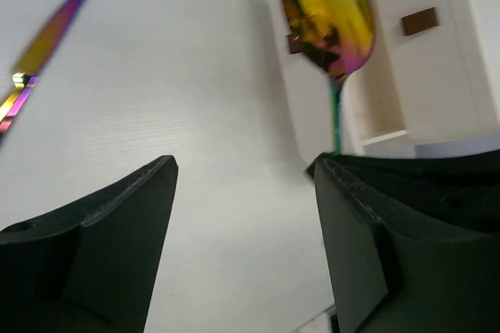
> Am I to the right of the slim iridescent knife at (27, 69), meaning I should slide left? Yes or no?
yes
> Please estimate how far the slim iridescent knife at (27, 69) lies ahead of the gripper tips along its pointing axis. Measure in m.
Something like 0.147 m.
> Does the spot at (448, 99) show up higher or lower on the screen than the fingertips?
In the image, the spot at (448, 99) appears higher than the fingertips.
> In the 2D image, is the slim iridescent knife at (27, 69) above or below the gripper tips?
The slim iridescent knife at (27, 69) appears above the gripper tips in the 2D image.
